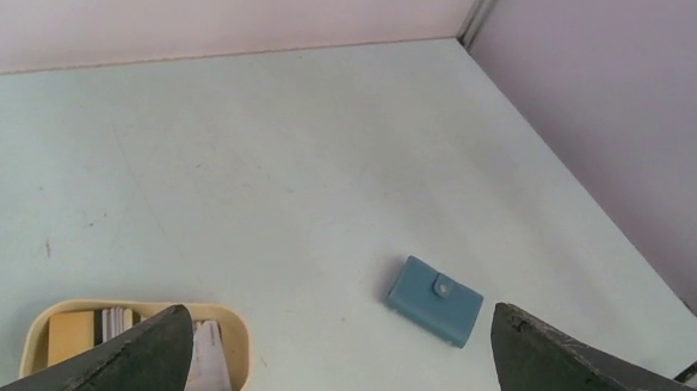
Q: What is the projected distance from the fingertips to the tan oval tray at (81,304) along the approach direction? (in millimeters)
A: 175 mm
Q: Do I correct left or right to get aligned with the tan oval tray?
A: left
